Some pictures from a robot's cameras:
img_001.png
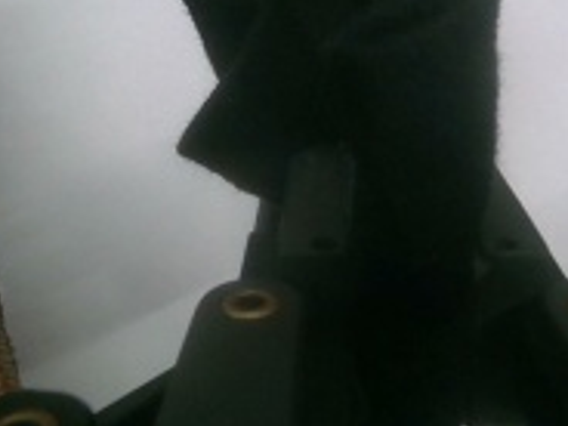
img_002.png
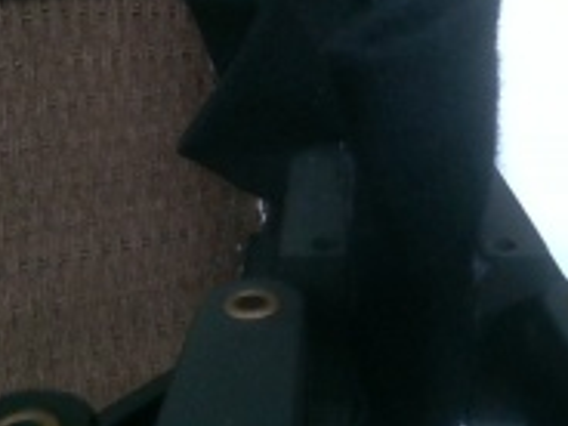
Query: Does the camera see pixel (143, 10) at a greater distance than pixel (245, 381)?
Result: Yes.
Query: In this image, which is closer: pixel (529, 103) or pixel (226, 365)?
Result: pixel (226, 365)
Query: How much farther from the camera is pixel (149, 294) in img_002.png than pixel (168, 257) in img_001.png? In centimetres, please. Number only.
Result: 6.1
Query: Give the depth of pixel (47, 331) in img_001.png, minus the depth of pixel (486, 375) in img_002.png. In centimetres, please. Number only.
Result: 26.6
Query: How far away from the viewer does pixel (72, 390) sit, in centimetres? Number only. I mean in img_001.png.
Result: 34.6
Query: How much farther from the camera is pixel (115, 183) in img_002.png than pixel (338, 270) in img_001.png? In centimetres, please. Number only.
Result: 34.7
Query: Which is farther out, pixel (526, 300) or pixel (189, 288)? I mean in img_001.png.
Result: pixel (189, 288)
